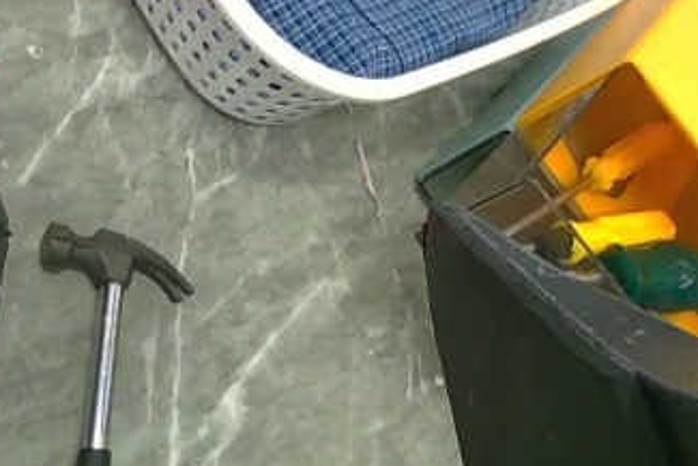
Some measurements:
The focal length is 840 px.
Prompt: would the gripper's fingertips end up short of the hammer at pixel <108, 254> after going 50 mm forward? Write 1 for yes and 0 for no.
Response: 1

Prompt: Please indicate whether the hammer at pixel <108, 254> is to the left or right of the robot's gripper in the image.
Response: left

